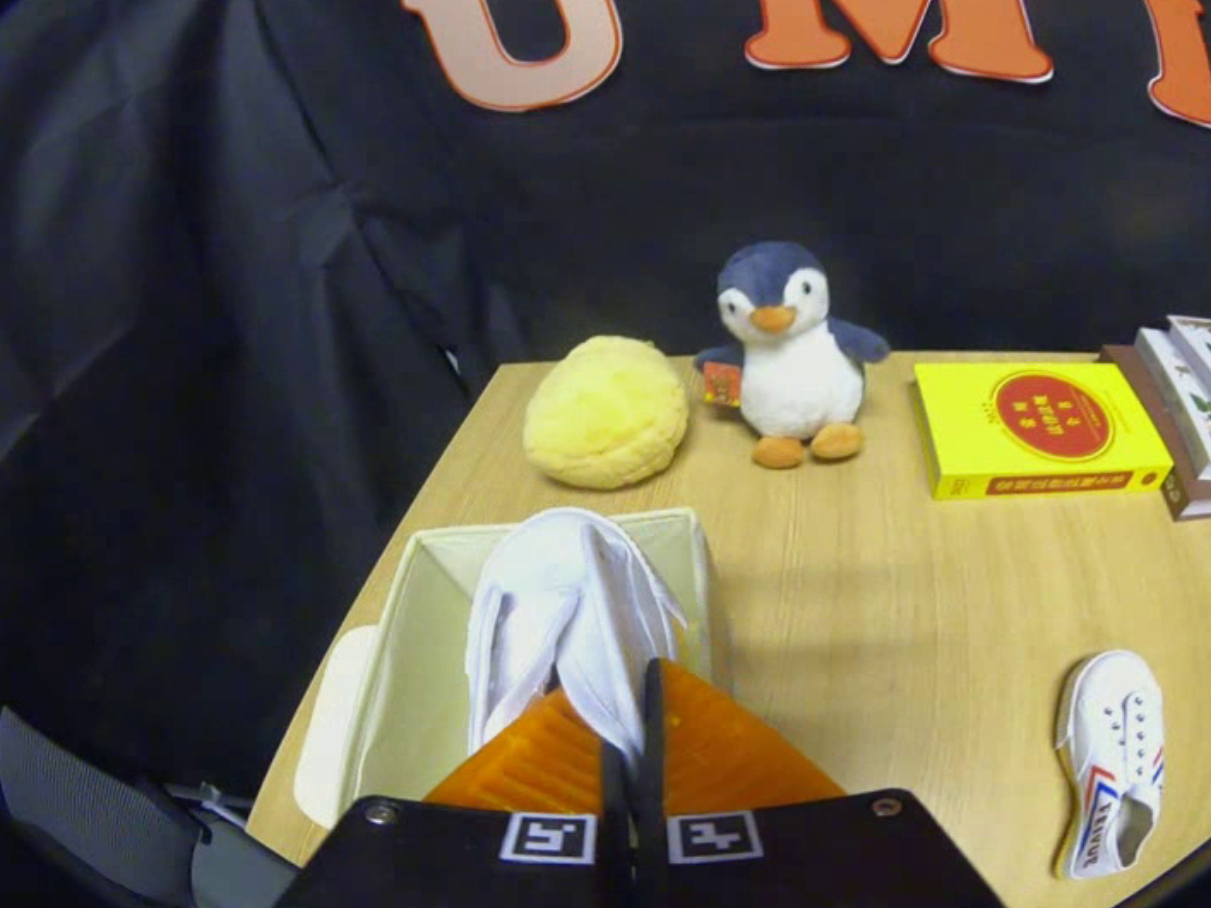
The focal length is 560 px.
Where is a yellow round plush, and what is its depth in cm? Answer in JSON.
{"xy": [608, 406], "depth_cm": 51.7}
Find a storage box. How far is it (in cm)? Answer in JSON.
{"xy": [387, 715], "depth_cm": 26.2}
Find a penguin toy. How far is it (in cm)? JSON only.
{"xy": [799, 355], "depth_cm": 50.0}
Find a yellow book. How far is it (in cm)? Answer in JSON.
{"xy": [1035, 424], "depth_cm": 45.3}
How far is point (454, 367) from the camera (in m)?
1.107
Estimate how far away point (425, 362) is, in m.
1.039
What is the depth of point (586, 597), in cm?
14.4
